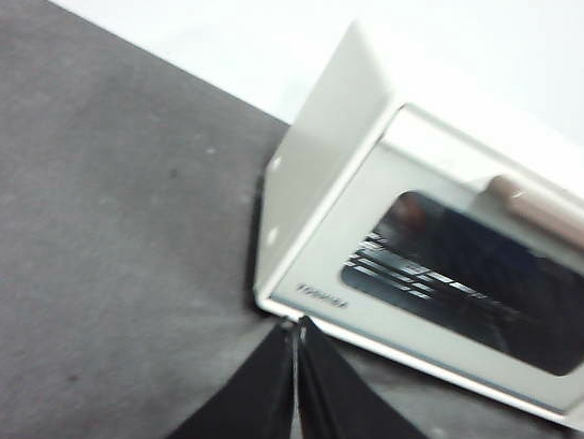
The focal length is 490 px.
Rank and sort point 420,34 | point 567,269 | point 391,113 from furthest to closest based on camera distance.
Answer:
point 420,34 > point 567,269 > point 391,113

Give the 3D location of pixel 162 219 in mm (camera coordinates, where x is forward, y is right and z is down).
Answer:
(416, -110, 0)

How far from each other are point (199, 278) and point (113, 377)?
0.11m

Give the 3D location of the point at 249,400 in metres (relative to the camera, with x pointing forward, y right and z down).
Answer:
(0.080, -0.007, 0.030)

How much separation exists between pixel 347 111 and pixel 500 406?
319mm

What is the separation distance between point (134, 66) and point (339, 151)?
41.5 centimetres

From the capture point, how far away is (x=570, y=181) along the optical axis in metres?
0.31

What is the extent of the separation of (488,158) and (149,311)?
23.9 centimetres

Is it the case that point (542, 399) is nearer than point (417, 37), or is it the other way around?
point (542, 399)

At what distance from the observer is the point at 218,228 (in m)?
0.45

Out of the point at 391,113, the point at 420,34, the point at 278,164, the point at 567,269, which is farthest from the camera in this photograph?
the point at 420,34

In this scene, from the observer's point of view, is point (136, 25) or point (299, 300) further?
point (136, 25)

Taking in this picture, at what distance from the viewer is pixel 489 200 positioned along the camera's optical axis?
0.997 ft

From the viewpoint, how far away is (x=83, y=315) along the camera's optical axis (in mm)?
305

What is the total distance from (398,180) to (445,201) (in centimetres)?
3.5

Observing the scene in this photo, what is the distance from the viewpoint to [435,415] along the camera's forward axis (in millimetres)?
401

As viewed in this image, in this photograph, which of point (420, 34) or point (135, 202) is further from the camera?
point (420, 34)

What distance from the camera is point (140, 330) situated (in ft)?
1.05

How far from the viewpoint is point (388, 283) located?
347 millimetres

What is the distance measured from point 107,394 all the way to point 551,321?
31.5 centimetres

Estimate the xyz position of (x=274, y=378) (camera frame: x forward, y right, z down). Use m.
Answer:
(0.087, -0.003, 0.028)

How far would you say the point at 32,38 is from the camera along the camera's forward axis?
1.788ft

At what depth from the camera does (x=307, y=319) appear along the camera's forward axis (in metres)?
0.13
